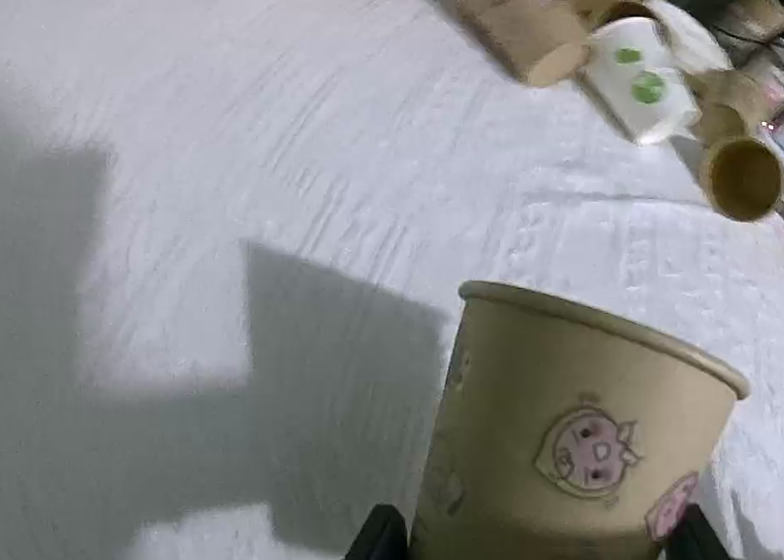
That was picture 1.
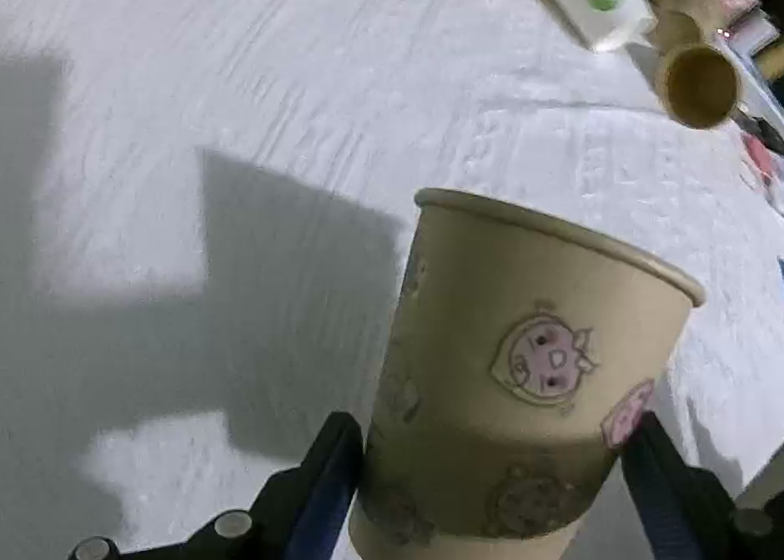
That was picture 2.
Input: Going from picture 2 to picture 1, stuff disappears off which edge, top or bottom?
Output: bottom
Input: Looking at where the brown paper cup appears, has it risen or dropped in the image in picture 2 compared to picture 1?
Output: risen
